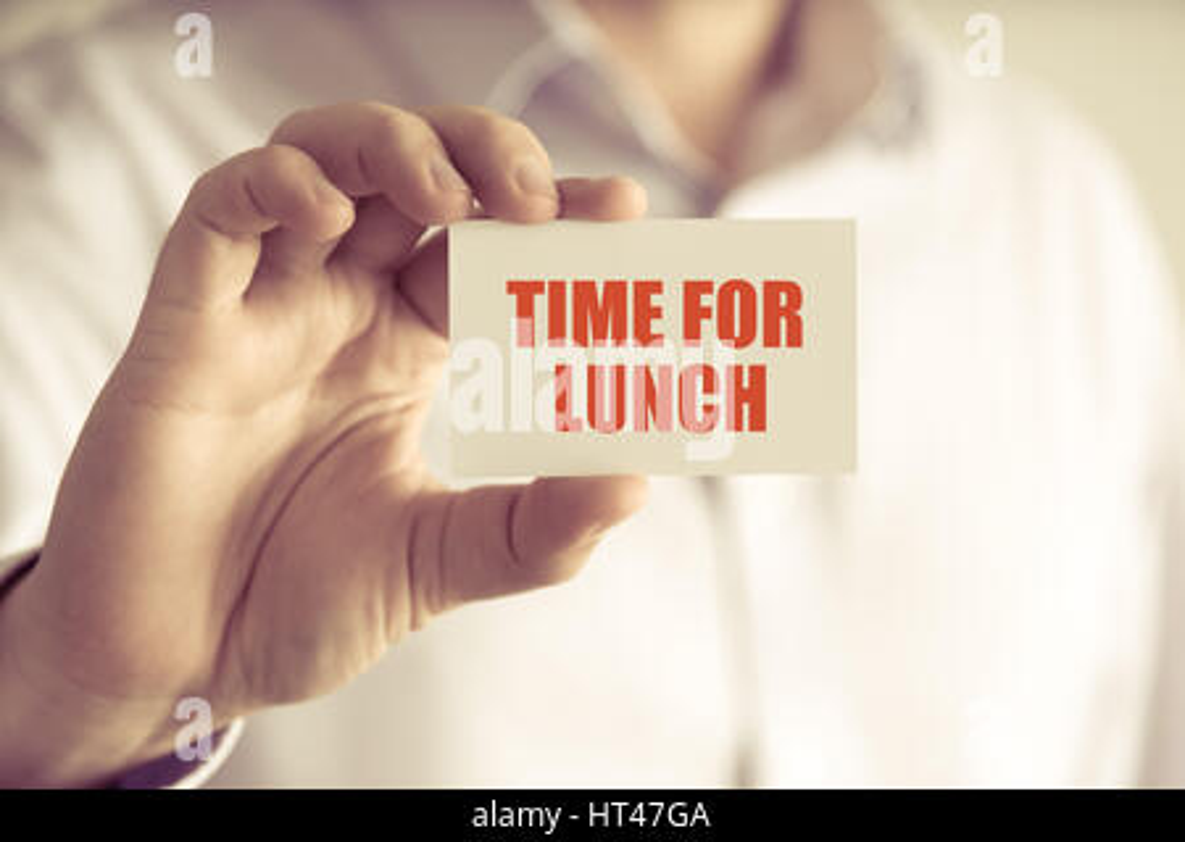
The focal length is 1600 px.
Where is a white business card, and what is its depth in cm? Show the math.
Pixel: (654, 346)
Edge pixels: (454, 351), (854, 346)
Apparent size = sqrt((854 - 454)**2 + (351 - 346)**2) = 400 px
Physical size ~ 8.7 cm
Distance from the camera = focal length * physical size / apparent size = 1600 * 8.7 / 400 = 34.8 cm
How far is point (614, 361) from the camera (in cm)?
34.6
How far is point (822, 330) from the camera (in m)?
0.350
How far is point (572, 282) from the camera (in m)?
0.343
